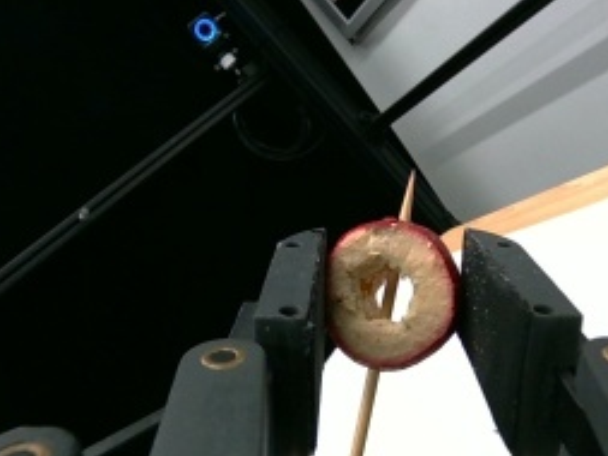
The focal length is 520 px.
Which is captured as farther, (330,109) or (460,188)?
(460,188)

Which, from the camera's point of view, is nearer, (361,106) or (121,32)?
(121,32)

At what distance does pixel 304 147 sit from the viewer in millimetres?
1468

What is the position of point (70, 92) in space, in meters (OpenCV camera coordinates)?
(-0.514, -0.302, 1.222)

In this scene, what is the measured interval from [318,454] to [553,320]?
37.8 cm

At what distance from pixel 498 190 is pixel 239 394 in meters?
1.695

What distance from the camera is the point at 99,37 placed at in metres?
1.285

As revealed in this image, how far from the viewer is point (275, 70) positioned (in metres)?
1.401

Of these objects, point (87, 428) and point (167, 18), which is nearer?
point (87, 428)

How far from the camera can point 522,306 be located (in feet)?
0.240

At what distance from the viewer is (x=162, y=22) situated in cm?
137.4

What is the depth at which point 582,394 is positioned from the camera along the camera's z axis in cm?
6.4

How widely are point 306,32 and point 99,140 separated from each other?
0.608 metres

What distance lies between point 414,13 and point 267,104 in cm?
48.6

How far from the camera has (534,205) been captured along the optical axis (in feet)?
1.632

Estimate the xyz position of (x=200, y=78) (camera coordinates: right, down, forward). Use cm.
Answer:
(-26.2, -38.7, 139.0)

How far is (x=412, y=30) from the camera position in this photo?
148.6cm

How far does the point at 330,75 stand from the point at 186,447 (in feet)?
4.748

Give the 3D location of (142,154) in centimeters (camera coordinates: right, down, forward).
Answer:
(-37.2, -17.0, 126.5)

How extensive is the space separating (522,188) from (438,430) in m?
1.418

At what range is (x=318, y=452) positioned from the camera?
0.411 m

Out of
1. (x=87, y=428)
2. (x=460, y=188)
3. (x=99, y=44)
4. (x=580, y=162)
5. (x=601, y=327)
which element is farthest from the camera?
(x=460, y=188)

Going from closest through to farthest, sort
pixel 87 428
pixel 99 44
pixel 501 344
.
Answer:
pixel 501 344 < pixel 87 428 < pixel 99 44
